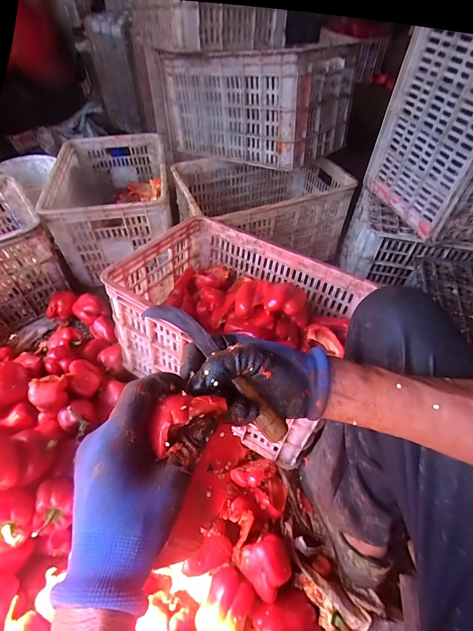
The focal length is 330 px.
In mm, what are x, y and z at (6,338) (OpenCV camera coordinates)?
(-687, 67, 977)

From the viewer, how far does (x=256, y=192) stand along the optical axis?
4.277 ft

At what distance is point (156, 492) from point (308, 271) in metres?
0.643

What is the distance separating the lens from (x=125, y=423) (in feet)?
0.781

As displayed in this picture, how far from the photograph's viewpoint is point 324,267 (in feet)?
2.484

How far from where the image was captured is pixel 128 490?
8.71 inches

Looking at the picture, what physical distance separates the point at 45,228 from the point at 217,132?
60.4 centimetres

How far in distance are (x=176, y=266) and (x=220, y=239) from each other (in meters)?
0.140

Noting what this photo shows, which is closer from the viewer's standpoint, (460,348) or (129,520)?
(129,520)

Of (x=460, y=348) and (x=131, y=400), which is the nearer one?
(x=131, y=400)

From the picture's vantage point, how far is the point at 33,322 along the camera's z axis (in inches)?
38.50

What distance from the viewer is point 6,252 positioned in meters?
0.878

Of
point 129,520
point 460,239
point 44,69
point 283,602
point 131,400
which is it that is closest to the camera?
point 129,520

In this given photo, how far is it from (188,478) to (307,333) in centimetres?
52.7

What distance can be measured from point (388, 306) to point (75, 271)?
2.949ft

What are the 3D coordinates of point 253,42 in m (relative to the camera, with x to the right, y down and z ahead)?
(0.049, -0.793, 0.950)

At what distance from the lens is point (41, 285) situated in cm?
95.6

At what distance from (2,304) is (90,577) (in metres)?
0.955

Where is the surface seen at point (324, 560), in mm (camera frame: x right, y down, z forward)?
(166, 464, 618)

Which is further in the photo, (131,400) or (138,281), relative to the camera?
(138,281)

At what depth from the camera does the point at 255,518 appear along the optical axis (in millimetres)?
633

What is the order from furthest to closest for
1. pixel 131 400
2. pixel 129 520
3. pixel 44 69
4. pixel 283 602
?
pixel 44 69, pixel 283 602, pixel 131 400, pixel 129 520

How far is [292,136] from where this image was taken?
0.882 meters
